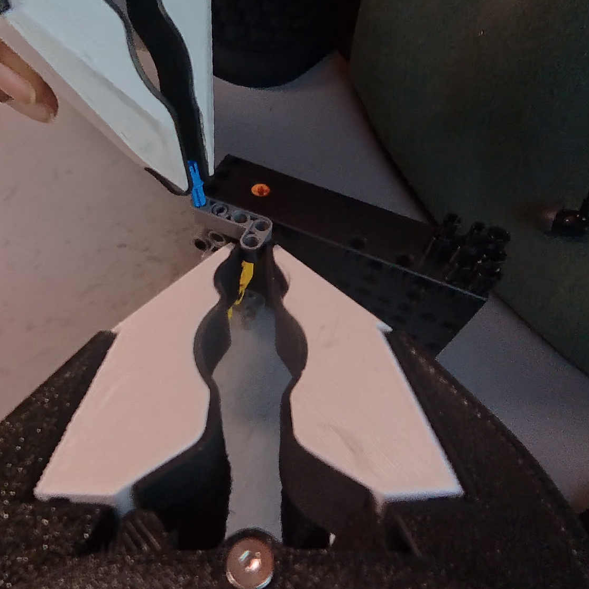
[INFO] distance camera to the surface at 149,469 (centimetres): 6.5
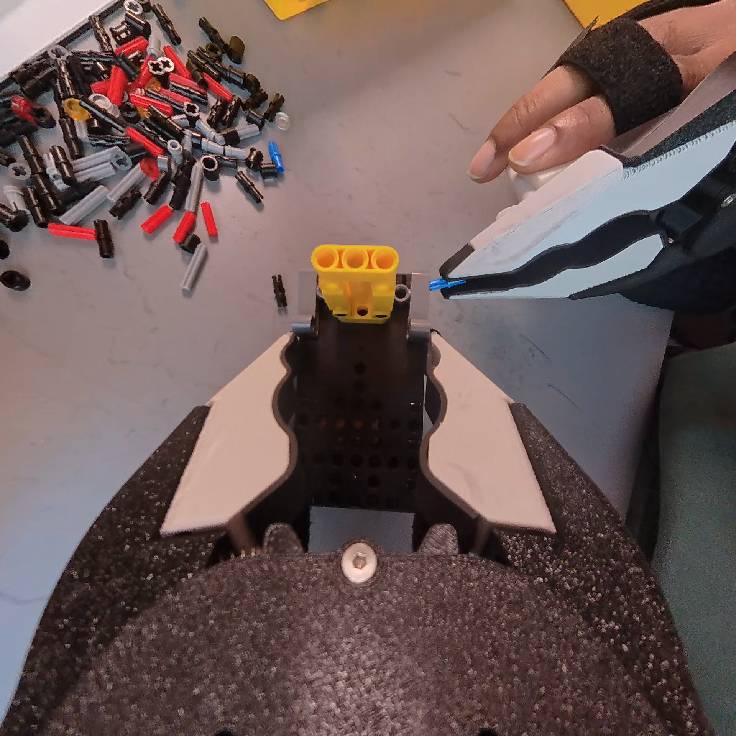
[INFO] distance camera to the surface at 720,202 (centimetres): 12.3
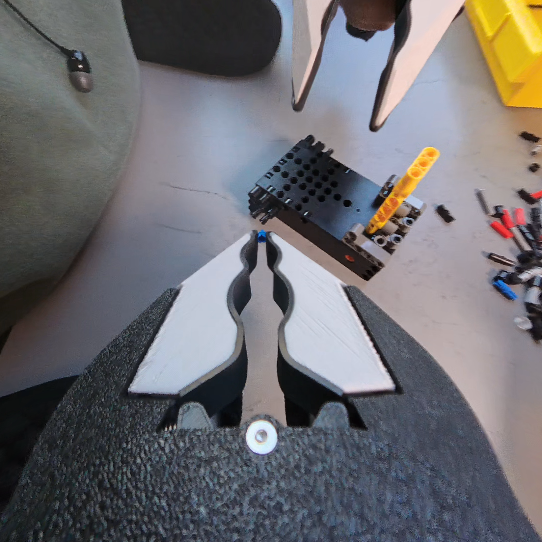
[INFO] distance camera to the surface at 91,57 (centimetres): 17.6
